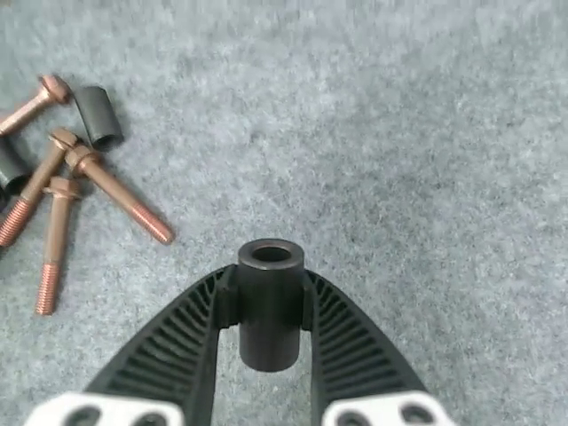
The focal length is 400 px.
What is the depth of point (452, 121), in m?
0.23
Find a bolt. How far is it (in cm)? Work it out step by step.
Pixel: (82, 159)
Edge pixels: (71, 149), (164, 243)
Span in the image = √((164 - 71)² + (243 - 149)²) = 132 px
Physical span ≈ 7.5 cm
Distance from the camera = focal length × physical span / span in the image = 400 × 7.5 / 132 = 22.7 cm
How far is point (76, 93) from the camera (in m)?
0.23
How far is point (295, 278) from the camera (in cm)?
11.9
